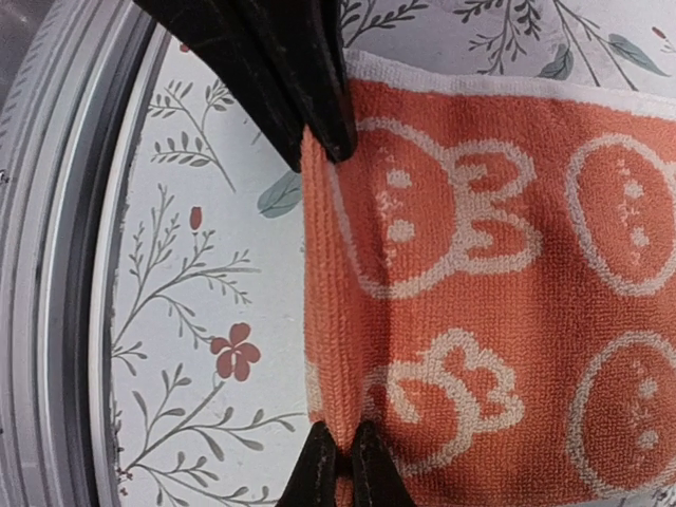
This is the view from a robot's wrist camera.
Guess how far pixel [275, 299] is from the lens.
It's roughly 0.111 m from the lens.
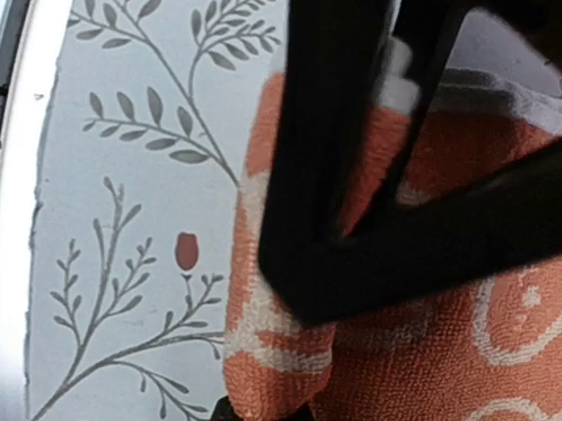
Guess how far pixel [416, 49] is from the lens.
It's roughly 0.081 m from the lens.
